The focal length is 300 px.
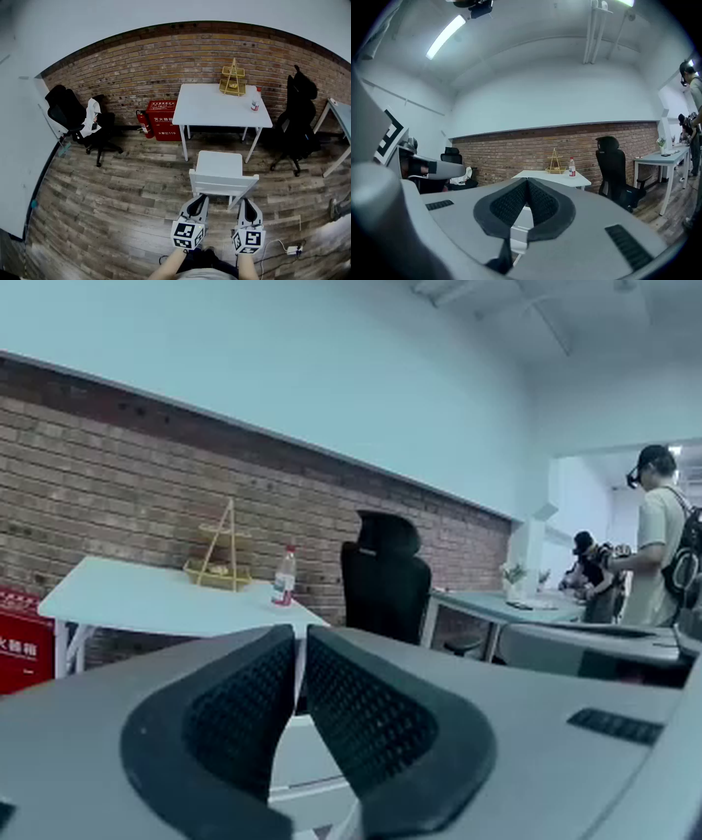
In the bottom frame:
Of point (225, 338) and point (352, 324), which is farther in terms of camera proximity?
point (352, 324)

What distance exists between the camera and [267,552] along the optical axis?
137.0cm

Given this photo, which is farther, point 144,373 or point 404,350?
point 404,350

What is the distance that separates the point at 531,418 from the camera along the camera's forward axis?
268.7 cm

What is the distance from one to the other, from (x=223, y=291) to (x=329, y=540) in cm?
131.4

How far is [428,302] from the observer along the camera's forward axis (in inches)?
62.37

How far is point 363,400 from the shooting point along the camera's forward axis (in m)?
1.387

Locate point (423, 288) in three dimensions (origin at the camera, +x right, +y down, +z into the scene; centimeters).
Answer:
(58.7, -177.3, 149.0)

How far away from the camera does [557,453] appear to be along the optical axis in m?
2.550

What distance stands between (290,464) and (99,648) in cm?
118.9

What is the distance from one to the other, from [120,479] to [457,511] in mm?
2134

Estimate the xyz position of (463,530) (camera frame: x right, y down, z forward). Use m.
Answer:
(0.866, -0.203, 2.299)

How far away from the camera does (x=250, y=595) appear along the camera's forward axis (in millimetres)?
1082

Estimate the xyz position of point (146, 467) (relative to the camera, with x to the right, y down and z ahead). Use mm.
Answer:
(-808, -334, 965)

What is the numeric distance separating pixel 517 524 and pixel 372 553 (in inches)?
86.65

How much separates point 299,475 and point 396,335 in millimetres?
1060

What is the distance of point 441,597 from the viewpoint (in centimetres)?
201.4

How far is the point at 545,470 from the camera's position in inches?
103.16

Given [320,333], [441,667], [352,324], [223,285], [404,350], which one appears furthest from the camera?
[404,350]

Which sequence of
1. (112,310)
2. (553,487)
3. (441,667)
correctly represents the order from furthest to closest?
(553,487)
(112,310)
(441,667)

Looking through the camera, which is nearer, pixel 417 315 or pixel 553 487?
pixel 417 315

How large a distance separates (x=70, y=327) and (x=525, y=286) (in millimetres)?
2927

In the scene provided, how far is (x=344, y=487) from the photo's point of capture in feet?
5.138
